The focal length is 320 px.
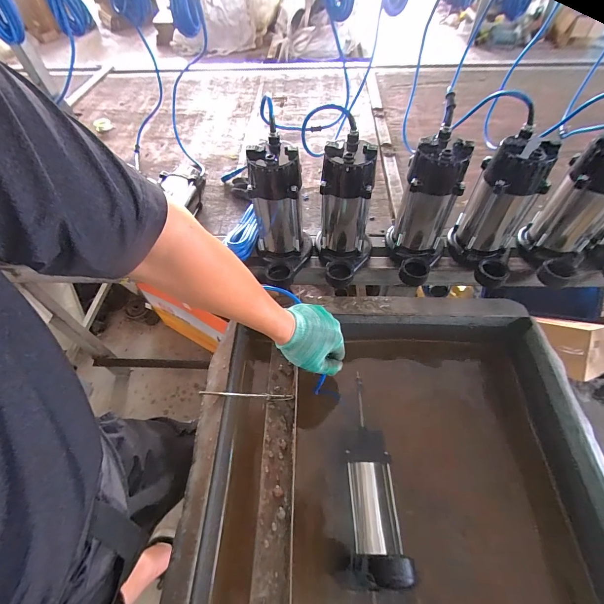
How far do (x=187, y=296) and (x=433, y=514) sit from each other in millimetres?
554

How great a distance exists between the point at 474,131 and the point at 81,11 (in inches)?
41.29

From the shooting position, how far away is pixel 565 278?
608mm

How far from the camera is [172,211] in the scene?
0.291 metres

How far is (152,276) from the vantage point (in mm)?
321

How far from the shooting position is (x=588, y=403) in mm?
1210

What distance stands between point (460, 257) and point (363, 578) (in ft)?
1.889

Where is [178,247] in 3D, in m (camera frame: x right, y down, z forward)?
(-0.115, -0.051, 0.299)

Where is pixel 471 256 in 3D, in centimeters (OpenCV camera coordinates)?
(33.8, -9.1, 63.8)

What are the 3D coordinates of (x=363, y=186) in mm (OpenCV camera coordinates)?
(102, -190, 528)

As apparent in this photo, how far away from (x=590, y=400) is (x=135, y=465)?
1528mm

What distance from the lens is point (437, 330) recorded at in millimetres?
639

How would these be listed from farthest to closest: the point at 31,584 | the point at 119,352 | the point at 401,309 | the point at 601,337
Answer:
the point at 119,352, the point at 601,337, the point at 401,309, the point at 31,584

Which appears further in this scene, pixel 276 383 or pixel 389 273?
pixel 389 273

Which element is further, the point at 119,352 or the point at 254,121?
the point at 119,352

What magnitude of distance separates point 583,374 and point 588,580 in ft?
2.597

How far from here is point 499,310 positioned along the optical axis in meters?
0.597

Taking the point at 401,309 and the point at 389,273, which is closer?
the point at 401,309

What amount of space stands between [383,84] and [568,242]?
2.955 feet

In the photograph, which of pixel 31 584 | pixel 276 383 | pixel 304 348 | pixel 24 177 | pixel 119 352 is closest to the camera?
pixel 24 177

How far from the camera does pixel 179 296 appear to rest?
35.6cm

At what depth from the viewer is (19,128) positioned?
0.608 ft

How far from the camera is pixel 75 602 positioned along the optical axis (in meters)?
0.311
